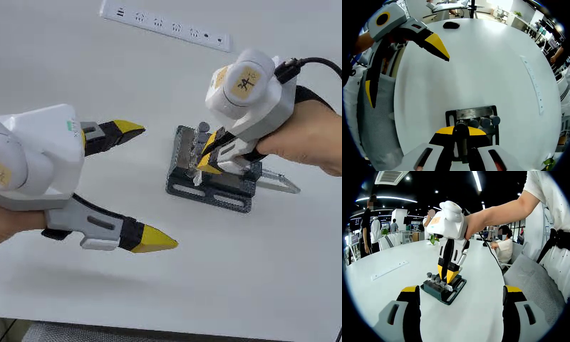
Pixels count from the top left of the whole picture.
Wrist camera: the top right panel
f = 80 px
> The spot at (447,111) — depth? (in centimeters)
roughly 19.3 centimeters
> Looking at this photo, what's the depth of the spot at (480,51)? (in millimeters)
roughly 253 millimeters
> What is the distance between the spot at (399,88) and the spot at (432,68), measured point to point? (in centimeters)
roughly 14.6 centimeters
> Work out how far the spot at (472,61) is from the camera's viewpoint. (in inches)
roughly 9.4 inches
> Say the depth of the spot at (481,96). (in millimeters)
roughly 205 millimeters
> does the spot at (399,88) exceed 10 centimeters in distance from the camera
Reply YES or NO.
YES
